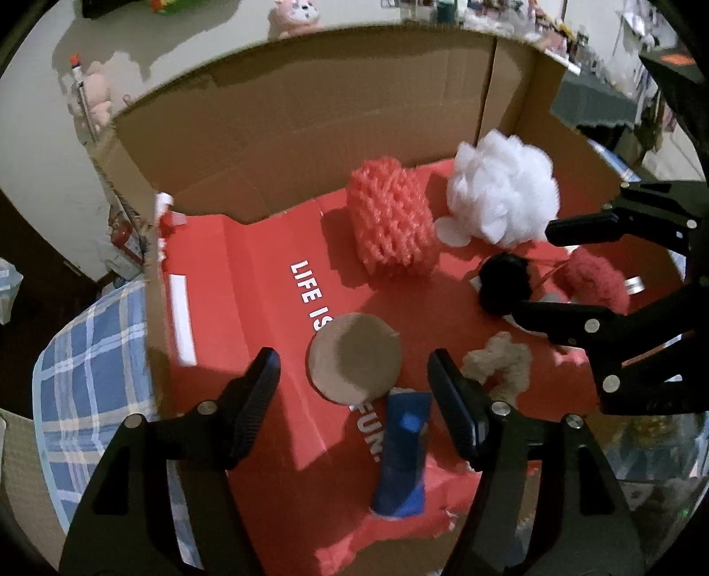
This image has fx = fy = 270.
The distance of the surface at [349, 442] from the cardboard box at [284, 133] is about 19.3 centimeters.
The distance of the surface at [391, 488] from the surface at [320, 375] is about 7.6 centimeters.
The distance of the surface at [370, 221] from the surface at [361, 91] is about 9.1 centimeters.
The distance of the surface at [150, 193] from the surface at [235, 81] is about 8.4 centimeters.
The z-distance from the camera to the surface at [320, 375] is 15.0 centimeters.
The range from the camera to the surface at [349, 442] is 13.5 centimeters.
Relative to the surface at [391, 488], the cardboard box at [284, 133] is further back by 4.3 centimeters.
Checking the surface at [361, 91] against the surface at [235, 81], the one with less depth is the surface at [235, 81].
